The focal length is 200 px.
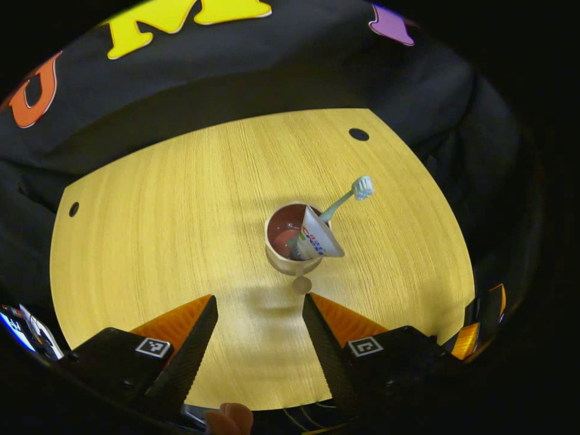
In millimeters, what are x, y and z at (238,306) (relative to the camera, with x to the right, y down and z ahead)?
(-58, 122, 203)

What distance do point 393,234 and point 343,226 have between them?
8.2 centimetres

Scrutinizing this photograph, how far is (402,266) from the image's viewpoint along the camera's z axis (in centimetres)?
23.6

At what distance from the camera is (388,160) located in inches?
12.54

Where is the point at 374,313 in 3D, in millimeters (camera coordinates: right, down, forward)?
(115, 139, 206)

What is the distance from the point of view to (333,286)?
221 millimetres

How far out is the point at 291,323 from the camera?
0.652ft

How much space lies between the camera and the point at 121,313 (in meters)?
0.171

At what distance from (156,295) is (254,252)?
155 millimetres

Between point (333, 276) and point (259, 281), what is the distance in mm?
92

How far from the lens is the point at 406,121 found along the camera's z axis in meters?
0.327

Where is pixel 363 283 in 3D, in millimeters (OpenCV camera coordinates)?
(97, 94, 224)

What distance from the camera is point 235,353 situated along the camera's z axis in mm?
173

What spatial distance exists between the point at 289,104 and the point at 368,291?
1.389 feet

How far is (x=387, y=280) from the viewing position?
226mm

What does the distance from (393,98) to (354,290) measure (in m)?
0.458

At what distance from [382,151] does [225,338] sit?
1.413 feet

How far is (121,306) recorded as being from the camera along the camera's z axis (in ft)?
0.579
